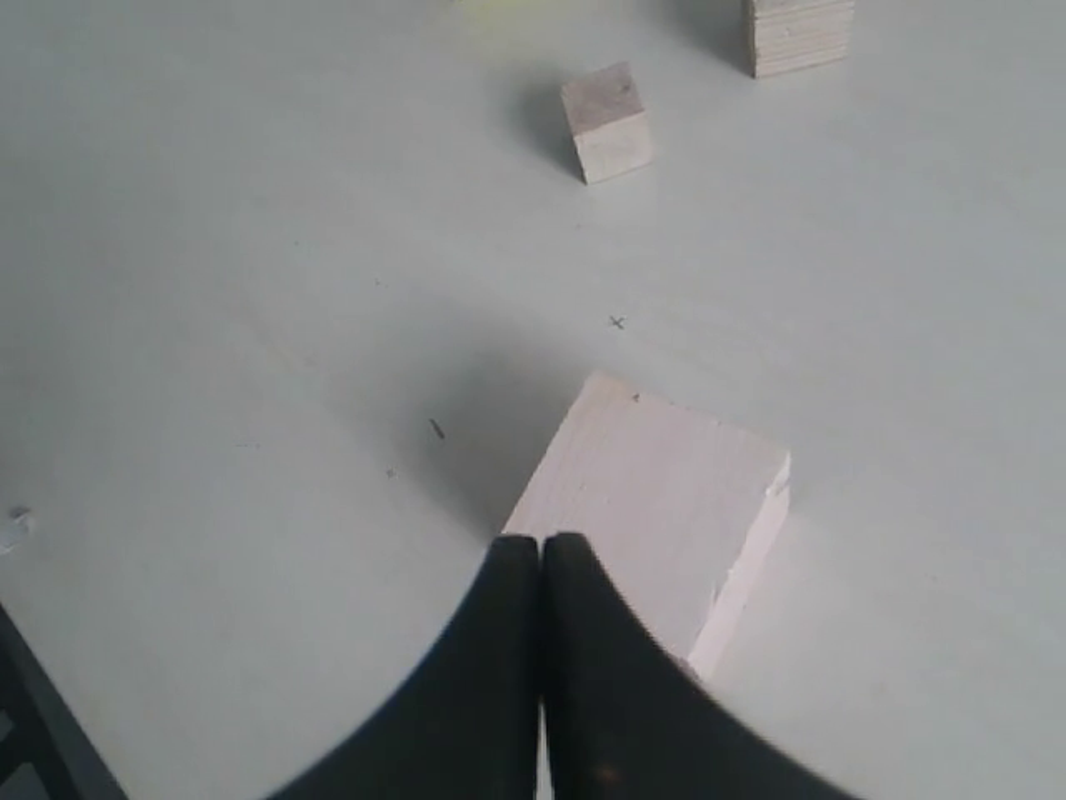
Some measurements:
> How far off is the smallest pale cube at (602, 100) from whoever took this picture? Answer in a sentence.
The range from the camera to the smallest pale cube at (602, 100) is 0.433 m.
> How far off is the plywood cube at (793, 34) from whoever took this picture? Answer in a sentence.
The range from the camera to the plywood cube at (793, 34) is 0.437 m.
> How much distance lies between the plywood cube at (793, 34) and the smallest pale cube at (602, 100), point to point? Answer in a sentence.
distance from the plywood cube at (793, 34) to the smallest pale cube at (602, 100) is roughly 0.107 m
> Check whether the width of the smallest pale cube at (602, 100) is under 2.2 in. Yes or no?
yes
